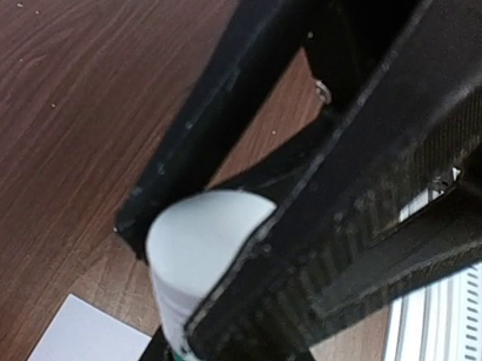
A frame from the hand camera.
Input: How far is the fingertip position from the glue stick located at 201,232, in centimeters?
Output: 5 cm
